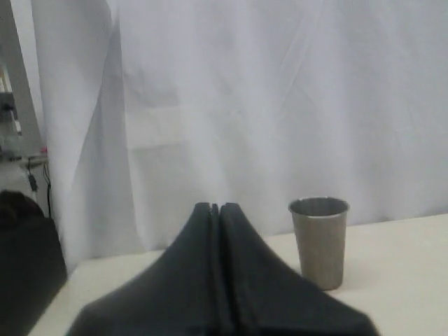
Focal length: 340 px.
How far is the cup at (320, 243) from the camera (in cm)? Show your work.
True size ≈ 6.9 cm
Endpoints: (297, 243), (344, 243)
Apparent size = 344 - 297 = 47 px
Depth = focal length · true size / apparent size = 340 · 6.9 / 47 = 49.9 cm
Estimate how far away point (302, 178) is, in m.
0.71
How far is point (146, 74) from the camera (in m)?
0.64
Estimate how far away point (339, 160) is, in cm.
70.8
